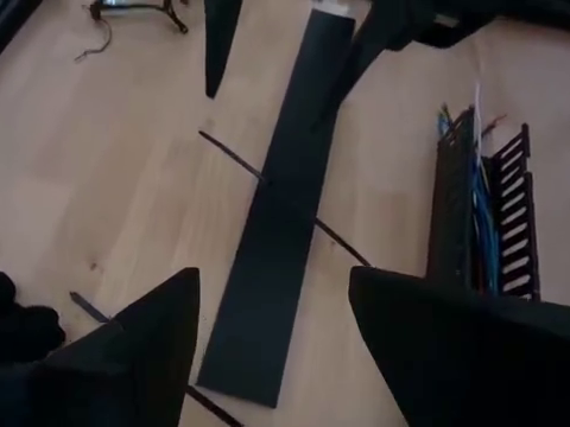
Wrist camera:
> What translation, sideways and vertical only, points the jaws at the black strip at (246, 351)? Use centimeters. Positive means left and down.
[+1.0, +10.9]
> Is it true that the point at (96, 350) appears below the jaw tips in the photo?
yes
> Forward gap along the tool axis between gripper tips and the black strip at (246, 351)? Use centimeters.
10.3
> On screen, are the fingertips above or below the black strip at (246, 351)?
above
